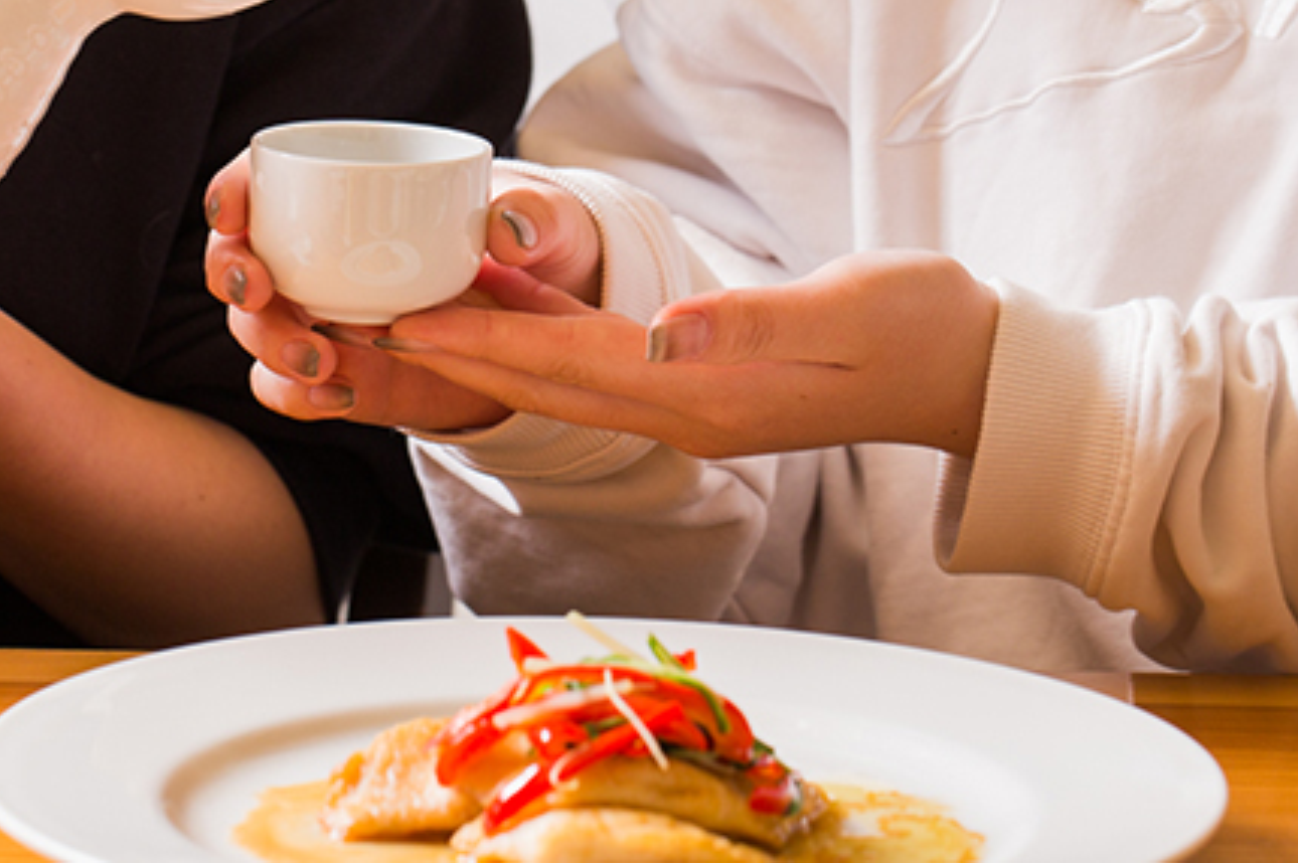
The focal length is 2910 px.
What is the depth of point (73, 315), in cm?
94.6
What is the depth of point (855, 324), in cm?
71.4
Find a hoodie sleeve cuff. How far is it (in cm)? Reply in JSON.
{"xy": [1042, 445], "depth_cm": 72.2}
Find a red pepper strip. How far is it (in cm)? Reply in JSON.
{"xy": [617, 743], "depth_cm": 62.3}
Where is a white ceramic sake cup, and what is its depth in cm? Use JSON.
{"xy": [369, 215], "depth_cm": 69.1}
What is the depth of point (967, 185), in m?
0.901
